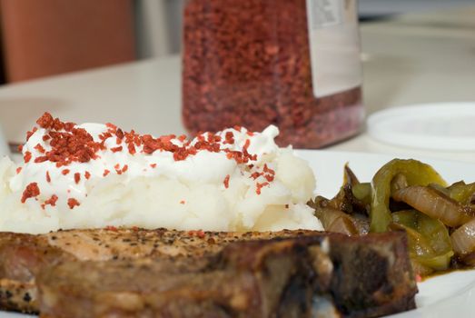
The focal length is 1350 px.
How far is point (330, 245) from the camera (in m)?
0.385
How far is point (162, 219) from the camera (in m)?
0.454
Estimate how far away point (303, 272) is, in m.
0.378
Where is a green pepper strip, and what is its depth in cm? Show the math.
Position in the image: (384, 187)
Endpoints: (370, 214), (422, 163)
Apparent size = √((422 − 370)² + (214 − 163)²) = 73 px
True size ≈ 2.6 cm
Depth = focal length × true size / apparent size = 1350 × 2.6 / 73 = 48.1 cm
